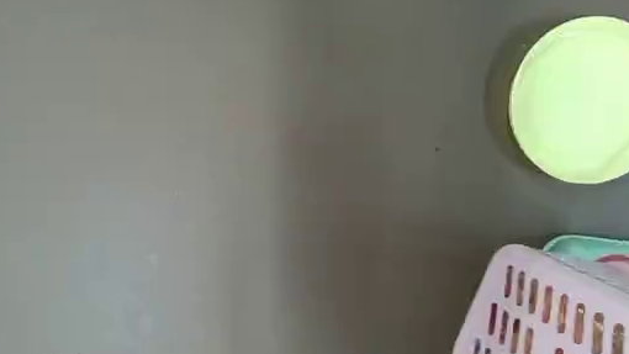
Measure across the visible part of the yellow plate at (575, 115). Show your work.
True span ≈ 18.1 cm
Opposite edges: (575, 20), (575, 181)
Span in pixels = 181 − 20 = 161 px
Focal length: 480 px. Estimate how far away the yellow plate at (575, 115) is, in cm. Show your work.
Depth = focal length × true span ÷ span in pixels = 480 × 18.1 ÷ 161 = 54.0 cm
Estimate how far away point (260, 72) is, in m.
0.542
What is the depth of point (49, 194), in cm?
55.1
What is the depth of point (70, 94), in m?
0.541
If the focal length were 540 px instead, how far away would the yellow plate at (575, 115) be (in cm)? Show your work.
Depth = focal length × true span ÷ span in pixels = 540 × 18.1 ÷ 161 = 60.7 cm
